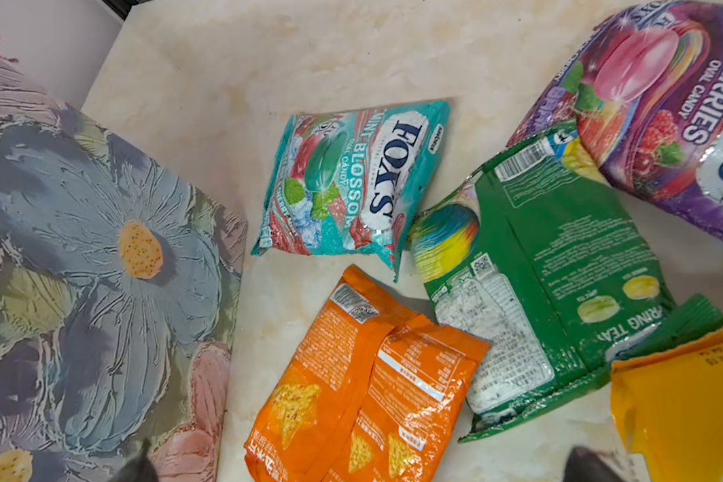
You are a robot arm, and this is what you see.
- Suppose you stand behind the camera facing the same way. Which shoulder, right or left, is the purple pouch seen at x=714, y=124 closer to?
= right
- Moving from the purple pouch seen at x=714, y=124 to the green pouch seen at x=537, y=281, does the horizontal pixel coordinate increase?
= no
